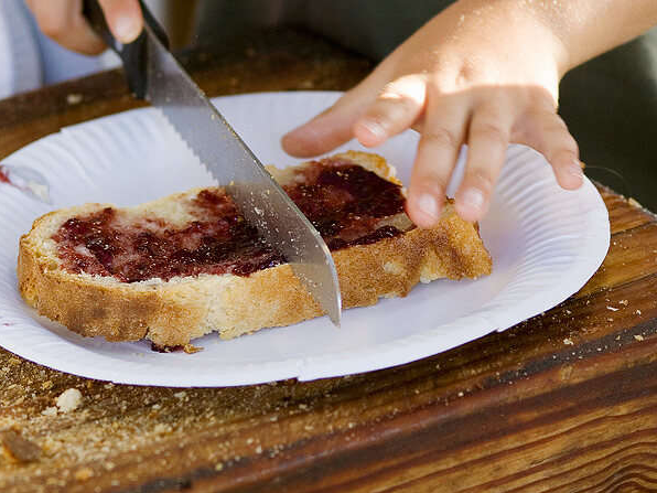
How long does the slice of bread @ [228, 257] measure from end to end?
around 15.6 cm
